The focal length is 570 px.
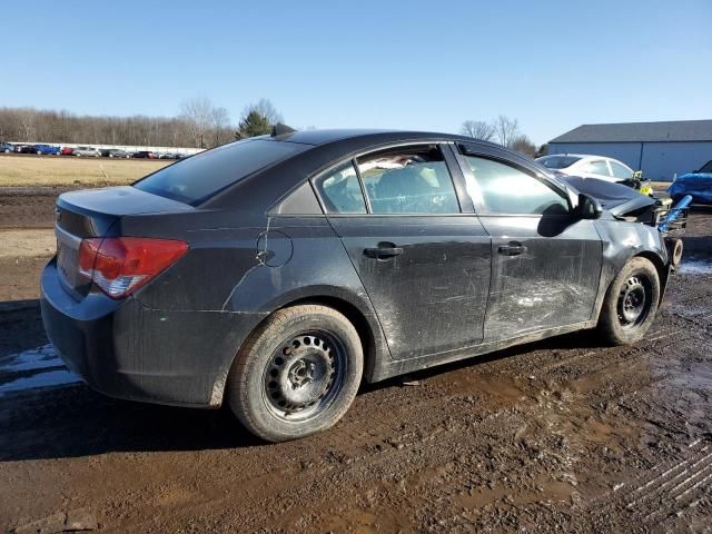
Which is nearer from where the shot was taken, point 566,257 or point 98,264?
point 98,264

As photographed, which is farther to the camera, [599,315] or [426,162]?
[599,315]

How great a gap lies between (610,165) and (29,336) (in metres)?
14.9

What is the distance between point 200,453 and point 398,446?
43.0 inches

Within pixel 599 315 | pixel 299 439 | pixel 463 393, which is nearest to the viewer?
pixel 299 439

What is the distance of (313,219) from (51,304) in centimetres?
147

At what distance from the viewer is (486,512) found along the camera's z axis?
2.65m

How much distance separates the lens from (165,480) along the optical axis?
281 centimetres

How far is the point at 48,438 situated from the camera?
10.3ft

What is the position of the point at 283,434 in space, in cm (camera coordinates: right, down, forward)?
(-40, 93, 316)

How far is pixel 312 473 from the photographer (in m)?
2.93

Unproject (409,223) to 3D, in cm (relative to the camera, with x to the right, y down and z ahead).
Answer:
(33, -27, 349)

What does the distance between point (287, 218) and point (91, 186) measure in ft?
71.3

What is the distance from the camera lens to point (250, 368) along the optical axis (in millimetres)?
2949

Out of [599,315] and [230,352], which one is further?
[599,315]

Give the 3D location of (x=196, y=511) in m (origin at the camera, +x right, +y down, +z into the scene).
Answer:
(-0.73, 1.11, 2.59)

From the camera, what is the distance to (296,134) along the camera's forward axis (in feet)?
12.9

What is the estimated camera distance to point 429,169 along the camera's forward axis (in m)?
3.75

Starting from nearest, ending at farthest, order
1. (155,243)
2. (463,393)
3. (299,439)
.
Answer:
1. (155,243)
2. (299,439)
3. (463,393)

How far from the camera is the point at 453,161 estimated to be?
383cm

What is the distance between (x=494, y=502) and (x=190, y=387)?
1.58m

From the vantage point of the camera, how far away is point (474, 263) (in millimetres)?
3705

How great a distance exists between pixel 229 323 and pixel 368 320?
0.84 meters
